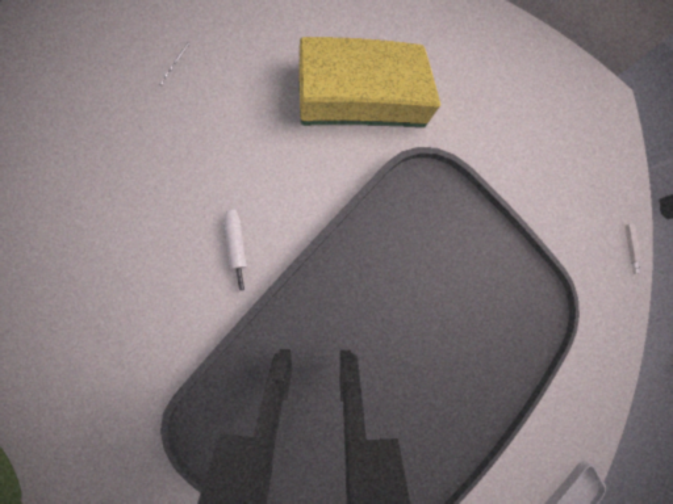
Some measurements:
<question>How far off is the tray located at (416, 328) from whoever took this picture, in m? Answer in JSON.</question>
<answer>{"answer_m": 0.199}</answer>
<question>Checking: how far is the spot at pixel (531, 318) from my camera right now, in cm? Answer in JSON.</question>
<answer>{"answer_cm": 20.9}</answer>
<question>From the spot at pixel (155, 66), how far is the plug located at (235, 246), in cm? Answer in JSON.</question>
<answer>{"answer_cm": 18.2}</answer>
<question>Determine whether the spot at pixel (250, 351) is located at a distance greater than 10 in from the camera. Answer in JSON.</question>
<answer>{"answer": false}</answer>
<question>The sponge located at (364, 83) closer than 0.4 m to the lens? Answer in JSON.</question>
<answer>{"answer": true}</answer>
